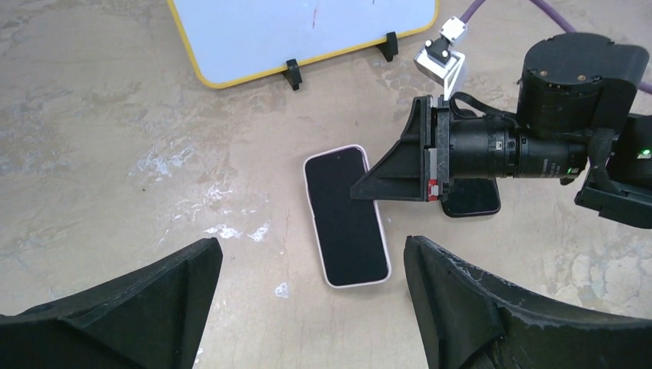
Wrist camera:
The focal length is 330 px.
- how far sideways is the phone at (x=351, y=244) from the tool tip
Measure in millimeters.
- 30 mm right
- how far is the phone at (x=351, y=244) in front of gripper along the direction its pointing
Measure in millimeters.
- About 116 mm
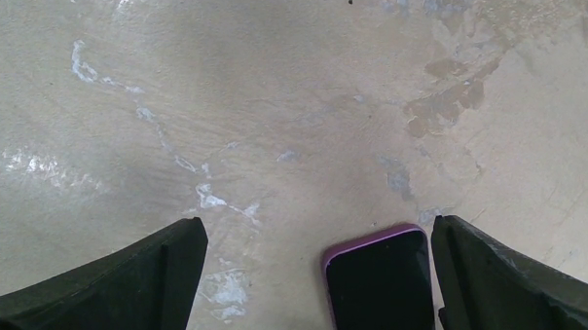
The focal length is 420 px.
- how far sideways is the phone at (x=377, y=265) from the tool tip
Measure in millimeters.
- 30 mm right
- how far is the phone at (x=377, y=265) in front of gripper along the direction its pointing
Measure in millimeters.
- About 46 mm
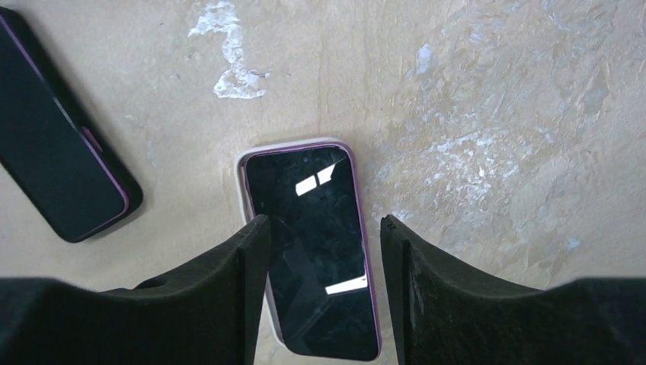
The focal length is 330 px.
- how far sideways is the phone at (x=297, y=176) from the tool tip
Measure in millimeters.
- 18 mm left
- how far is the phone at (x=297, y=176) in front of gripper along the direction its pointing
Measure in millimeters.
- About 50 mm
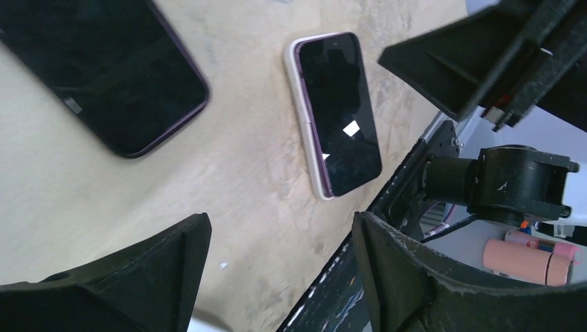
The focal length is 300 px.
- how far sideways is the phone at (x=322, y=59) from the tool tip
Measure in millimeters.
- 30 mm right
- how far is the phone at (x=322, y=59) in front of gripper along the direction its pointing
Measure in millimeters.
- About 169 mm
